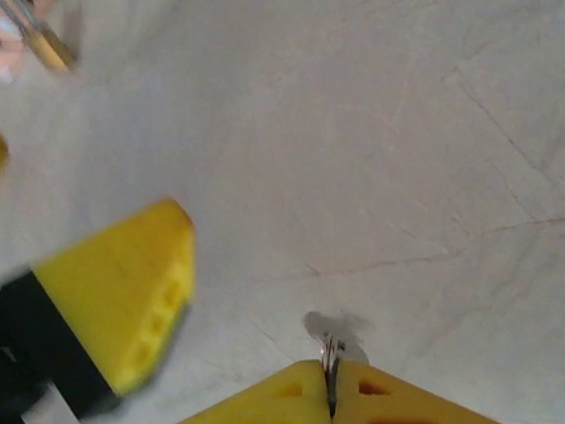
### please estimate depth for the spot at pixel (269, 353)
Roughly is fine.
23 centimeters

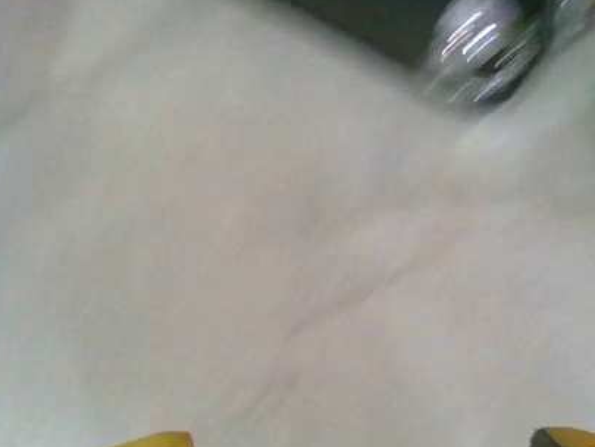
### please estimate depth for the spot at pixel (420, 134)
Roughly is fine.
23 centimeters

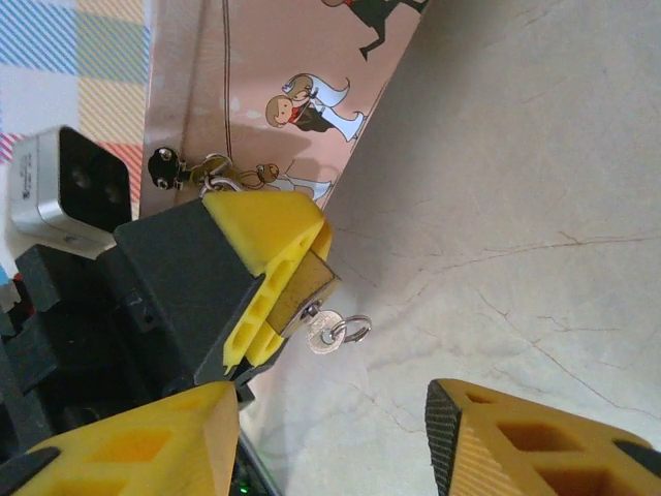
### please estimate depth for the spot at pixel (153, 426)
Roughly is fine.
7 centimeters

